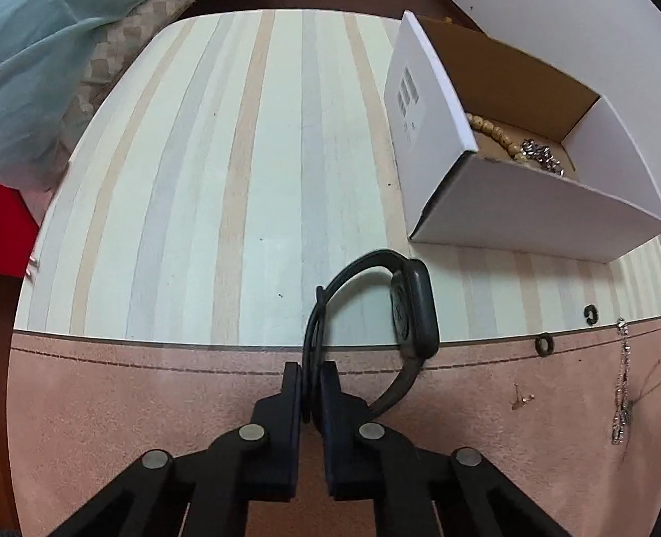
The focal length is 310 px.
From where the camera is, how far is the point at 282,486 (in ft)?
0.198

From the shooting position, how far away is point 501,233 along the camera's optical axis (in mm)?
142

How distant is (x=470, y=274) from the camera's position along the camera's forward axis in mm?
154

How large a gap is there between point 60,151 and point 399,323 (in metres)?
0.321

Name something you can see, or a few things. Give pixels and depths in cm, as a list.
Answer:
- white cardboard box (535, 208): 11.7 cm
- black smartwatch (413, 310): 11.3 cm
- small gold earring (522, 399): 13.2 cm

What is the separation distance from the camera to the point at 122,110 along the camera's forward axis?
0.588 ft

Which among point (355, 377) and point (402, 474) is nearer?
point (402, 474)

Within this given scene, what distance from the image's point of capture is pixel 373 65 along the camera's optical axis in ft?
0.704

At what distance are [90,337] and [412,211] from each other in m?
0.175

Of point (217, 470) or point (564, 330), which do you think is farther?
point (564, 330)

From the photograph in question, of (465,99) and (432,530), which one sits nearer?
(432,530)

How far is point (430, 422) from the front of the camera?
4.95 inches

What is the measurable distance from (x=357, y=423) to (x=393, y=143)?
156 millimetres

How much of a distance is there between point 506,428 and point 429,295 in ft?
0.291

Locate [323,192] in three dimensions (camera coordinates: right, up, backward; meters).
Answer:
(-0.003, 0.040, -0.163)

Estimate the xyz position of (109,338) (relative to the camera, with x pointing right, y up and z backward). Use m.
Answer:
(-0.108, -0.033, -0.123)

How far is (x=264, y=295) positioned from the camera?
0.458ft

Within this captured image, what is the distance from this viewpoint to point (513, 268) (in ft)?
0.522
